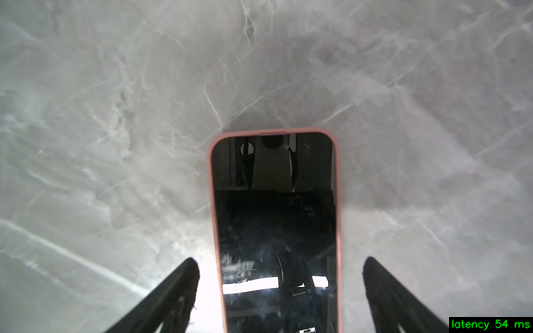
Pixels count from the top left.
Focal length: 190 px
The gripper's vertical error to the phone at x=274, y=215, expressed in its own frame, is 0.2 inches up.
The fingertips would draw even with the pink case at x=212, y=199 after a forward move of 1.3 inches.
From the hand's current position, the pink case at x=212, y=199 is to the left.
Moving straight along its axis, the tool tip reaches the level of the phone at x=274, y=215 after 1.2 inches.
